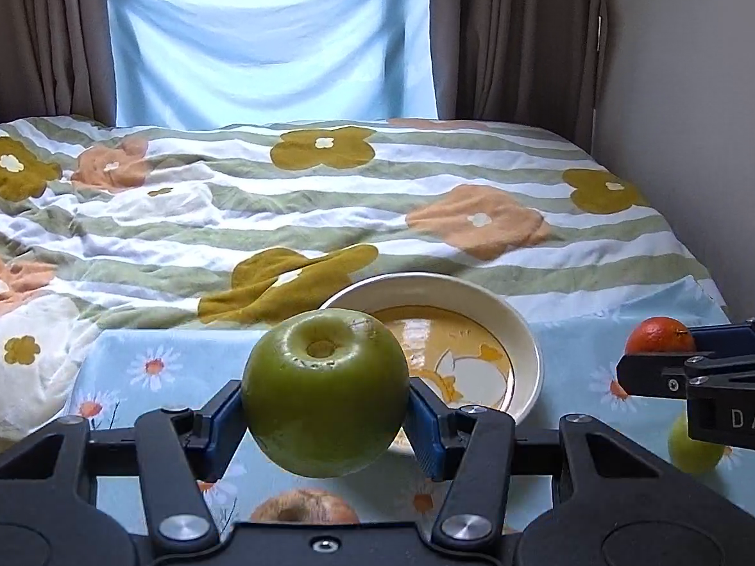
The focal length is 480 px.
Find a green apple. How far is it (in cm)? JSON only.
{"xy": [325, 392], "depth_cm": 11.8}
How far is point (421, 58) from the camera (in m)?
1.486
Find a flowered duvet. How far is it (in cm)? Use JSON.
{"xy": [205, 216], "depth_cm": 98.8}
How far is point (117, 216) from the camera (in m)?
1.005
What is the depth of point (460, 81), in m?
1.448
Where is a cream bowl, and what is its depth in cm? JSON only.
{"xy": [526, 350], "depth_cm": 38.1}
